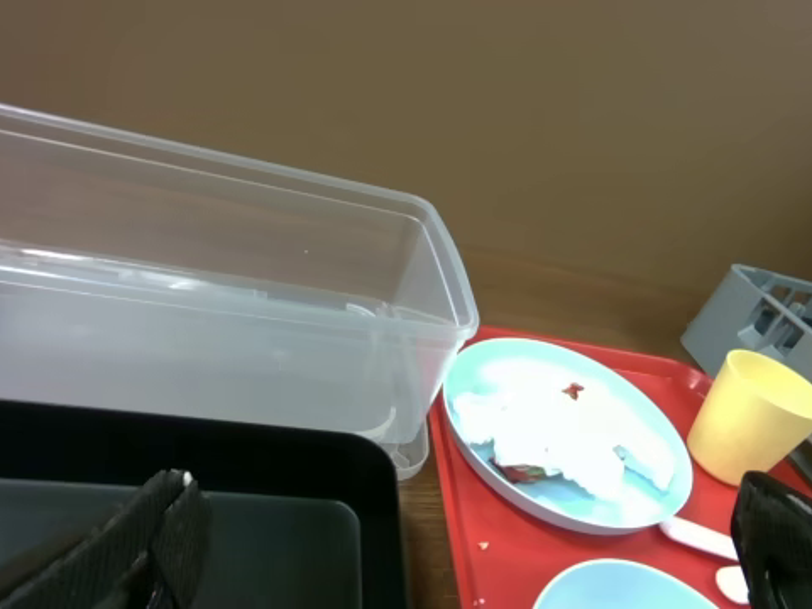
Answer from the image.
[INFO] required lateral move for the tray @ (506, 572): Right
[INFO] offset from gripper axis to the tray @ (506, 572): Right by 2.0 cm and down by 18.3 cm
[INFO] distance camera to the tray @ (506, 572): 29.0 cm
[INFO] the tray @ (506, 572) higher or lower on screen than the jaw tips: Lower
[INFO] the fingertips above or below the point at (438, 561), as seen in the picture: Above
